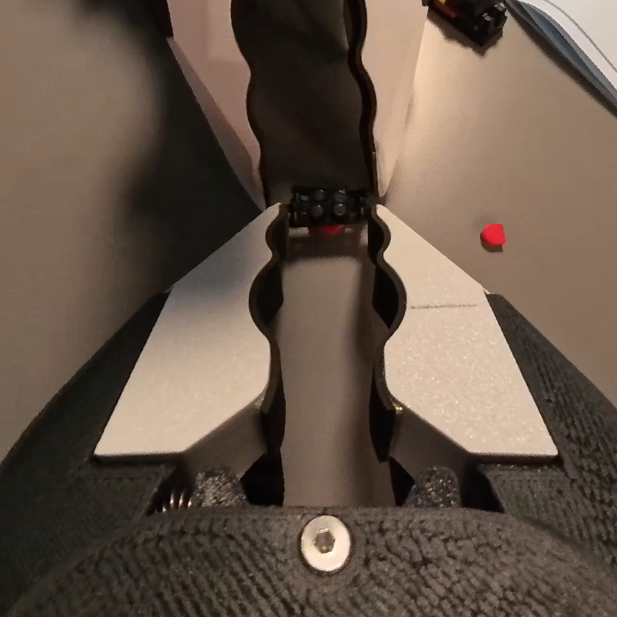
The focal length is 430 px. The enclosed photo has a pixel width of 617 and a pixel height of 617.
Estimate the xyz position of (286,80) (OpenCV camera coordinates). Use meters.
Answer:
(-0.009, -0.100, 0.173)

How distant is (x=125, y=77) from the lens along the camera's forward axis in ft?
0.579

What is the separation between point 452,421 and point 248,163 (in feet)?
0.357

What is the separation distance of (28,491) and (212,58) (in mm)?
118

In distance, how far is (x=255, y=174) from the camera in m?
0.145

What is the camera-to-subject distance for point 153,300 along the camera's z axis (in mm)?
96

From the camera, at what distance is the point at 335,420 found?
149 mm

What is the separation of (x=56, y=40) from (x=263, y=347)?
0.629 feet

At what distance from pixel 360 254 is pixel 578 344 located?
8.3cm

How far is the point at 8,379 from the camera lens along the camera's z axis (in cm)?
15.6

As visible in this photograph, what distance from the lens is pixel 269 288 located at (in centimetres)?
10.4

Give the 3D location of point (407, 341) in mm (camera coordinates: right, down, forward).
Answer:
(19, 6, 84)

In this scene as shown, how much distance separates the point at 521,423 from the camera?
0.069m

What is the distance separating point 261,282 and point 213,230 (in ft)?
0.234

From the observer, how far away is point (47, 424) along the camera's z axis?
0.074m

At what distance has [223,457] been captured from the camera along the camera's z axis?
7.2cm

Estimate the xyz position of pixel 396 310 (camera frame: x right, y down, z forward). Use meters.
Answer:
(0.021, 0.000, 0.098)
